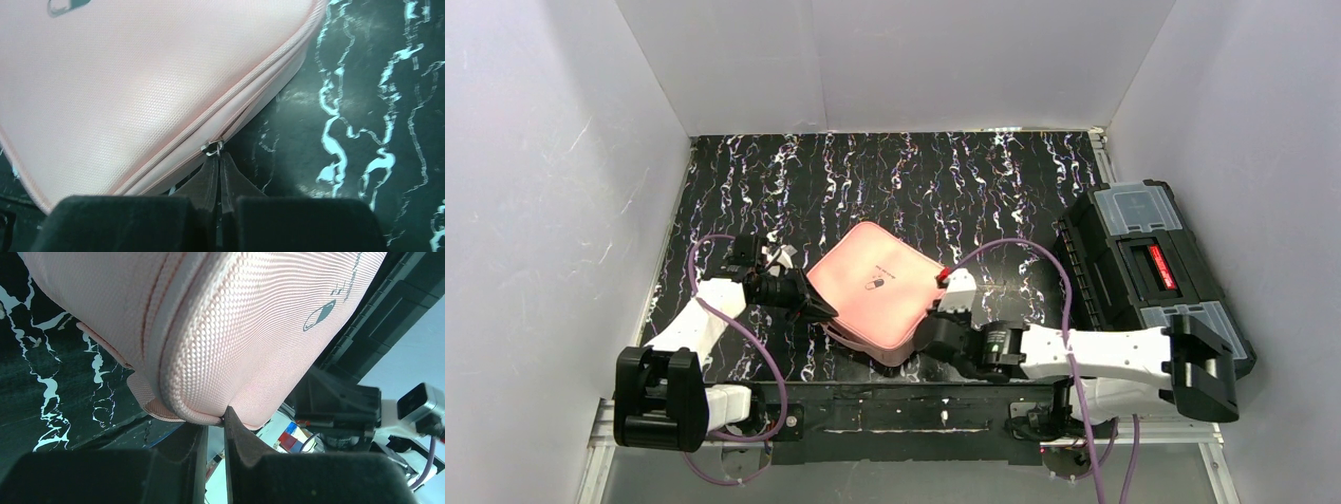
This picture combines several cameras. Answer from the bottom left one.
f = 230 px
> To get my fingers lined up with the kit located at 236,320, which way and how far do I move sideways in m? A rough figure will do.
0.01 m right
